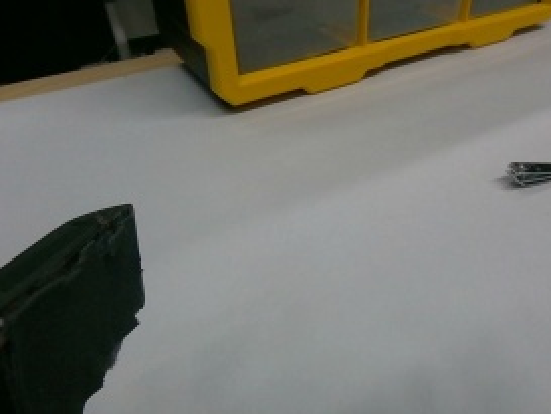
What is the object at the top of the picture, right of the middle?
It is a yellow-framed case with see-through panels.

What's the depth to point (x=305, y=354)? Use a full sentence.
Point (x=305, y=354) sits 17.9 centimetres from the camera.

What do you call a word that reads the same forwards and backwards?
A palindrome

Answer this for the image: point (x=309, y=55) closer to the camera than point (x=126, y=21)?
Yes.

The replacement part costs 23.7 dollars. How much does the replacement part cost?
23.7 dollars

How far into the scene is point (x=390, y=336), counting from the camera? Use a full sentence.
Along the camera's viewing axis, point (x=390, y=336) is 18.1 centimetres out.

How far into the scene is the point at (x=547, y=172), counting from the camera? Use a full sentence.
The depth of the point at (x=547, y=172) is 24.9 centimetres.

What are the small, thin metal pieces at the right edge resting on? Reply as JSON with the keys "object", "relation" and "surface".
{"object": "thin metal pieces", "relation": "on", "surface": "white tabletop"}

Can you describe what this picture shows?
A white tabletop holds a yellow-framed case with clear panels at the back and a few thin metal pieces at the right, with a dark gripper finger on the left.

